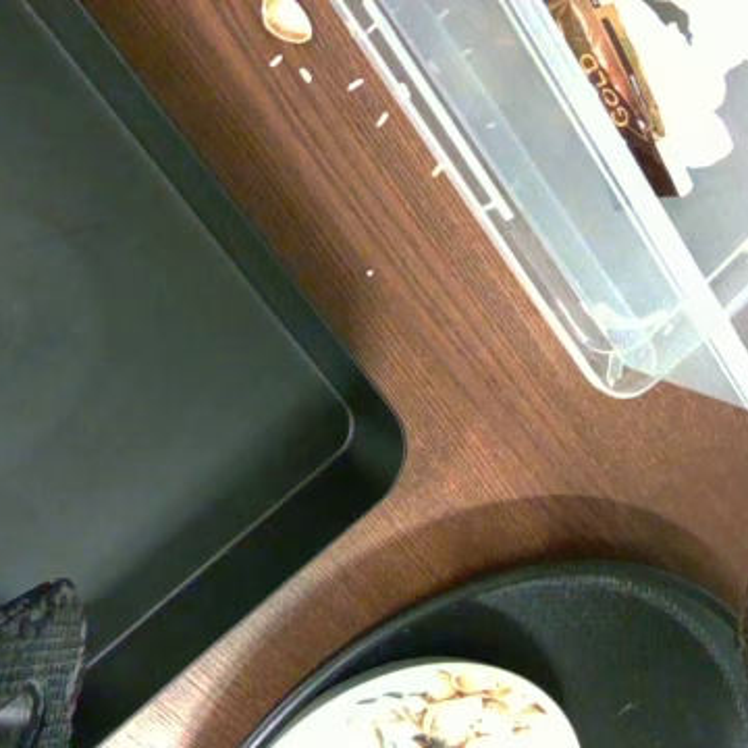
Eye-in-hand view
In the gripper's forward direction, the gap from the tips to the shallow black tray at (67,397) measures 15 cm.
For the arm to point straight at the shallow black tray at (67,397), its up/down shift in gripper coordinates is 4 cm down.
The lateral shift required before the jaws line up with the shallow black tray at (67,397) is 13 cm to the left.
